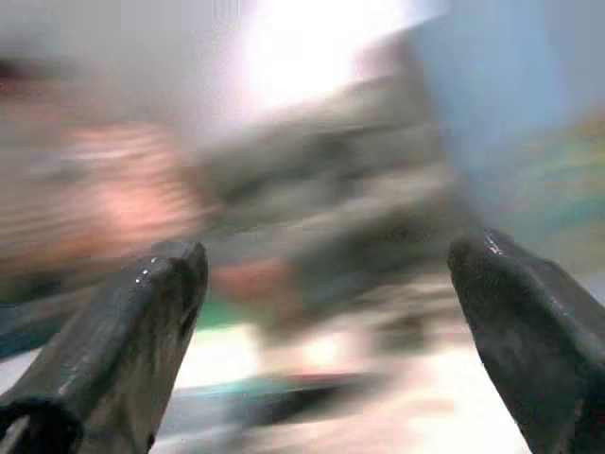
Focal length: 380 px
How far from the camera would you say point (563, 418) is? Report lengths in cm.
Around 6.3 cm
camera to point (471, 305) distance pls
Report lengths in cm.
Around 9.1 cm
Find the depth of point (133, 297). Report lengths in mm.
Around 66 mm
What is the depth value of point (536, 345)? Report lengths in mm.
Around 69 mm
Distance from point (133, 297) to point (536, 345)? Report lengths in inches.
Around 2.9 in
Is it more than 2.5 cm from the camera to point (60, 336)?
Yes
